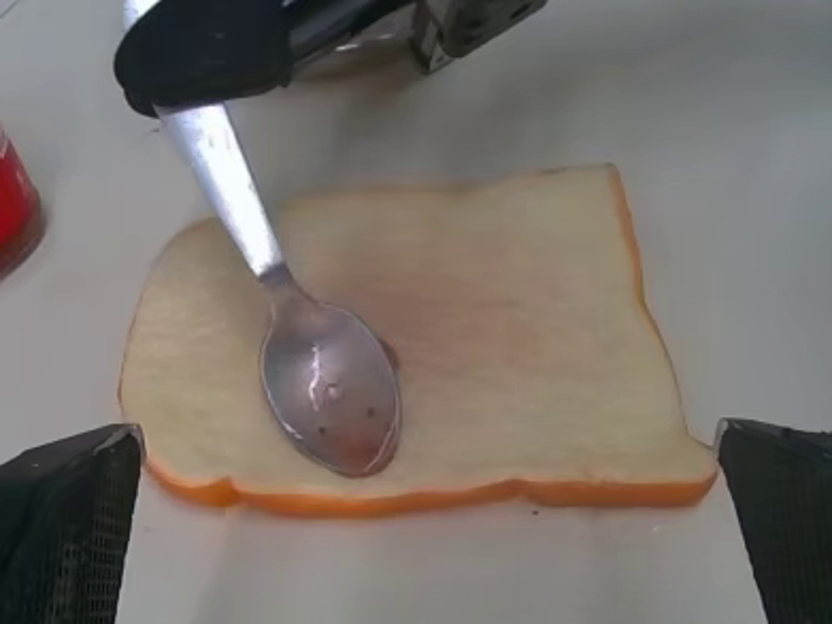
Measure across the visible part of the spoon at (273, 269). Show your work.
Actual span: about 9.1 cm
Edges: (193, 108), (375, 472)
Apparent span = sqrt((375 - 193)^2 + (472 - 108)^2) = 407 px
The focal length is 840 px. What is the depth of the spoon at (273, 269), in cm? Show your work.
Depth = focal length * actual span / apparent span = 840 * 9.1 / 407 = 18.8 cm
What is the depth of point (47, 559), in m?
0.073
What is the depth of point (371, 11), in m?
0.181
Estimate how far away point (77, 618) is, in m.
0.079
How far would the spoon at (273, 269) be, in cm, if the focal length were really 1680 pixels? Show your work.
Depth = focal length * actual span / apparent span = 1680 * 9.1 / 407 = 37.6 cm
